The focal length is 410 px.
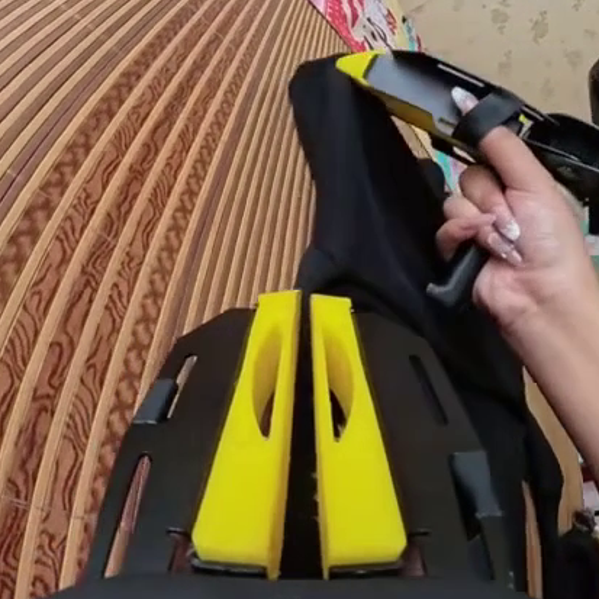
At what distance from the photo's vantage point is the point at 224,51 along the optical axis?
0.233 meters

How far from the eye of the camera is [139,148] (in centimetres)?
16.0

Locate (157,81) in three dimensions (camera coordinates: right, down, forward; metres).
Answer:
(-0.070, -0.107, 0.179)

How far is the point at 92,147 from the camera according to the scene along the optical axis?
0.461ft

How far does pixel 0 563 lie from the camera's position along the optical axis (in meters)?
0.076

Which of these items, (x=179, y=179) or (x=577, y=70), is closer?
(x=179, y=179)

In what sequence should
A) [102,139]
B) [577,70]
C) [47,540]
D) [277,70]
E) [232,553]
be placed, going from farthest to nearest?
[577,70] → [277,70] → [102,139] → [47,540] → [232,553]

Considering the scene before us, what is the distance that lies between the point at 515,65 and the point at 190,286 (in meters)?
1.447

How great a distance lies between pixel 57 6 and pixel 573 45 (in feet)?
4.965

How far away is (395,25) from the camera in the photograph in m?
0.855

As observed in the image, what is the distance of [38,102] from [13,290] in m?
0.075

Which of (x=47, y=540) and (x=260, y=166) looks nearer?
(x=47, y=540)

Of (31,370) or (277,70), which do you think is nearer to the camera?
(31,370)

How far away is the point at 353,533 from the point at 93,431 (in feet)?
0.287

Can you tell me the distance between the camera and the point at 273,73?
27.5 cm

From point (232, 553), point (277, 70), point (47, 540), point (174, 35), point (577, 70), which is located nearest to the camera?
point (232, 553)

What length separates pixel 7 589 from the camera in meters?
0.074

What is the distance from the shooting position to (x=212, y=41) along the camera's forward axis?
0.741 feet

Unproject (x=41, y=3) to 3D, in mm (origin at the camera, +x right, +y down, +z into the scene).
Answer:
(-115, -131, 131)

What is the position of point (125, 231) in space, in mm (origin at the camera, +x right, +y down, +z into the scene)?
(-65, -26, 144)

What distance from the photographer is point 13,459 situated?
0.090 m

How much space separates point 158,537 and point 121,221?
0.117m

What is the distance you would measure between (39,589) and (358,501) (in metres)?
0.093
